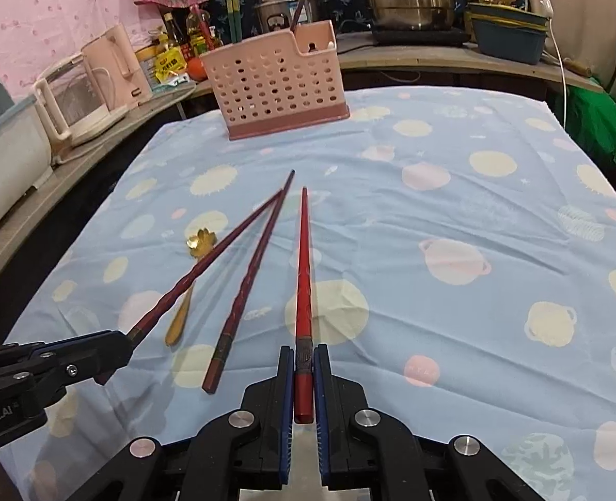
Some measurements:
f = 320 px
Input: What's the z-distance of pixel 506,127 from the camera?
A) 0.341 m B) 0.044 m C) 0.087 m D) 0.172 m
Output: A
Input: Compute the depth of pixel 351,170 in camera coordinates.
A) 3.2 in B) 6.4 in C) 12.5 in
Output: C
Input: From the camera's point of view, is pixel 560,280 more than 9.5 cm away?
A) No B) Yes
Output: B
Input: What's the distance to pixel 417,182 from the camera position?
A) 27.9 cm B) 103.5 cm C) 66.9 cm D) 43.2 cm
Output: A
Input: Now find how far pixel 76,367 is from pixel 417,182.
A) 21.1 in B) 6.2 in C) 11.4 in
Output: C
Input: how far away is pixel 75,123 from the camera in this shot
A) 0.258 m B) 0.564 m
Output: B
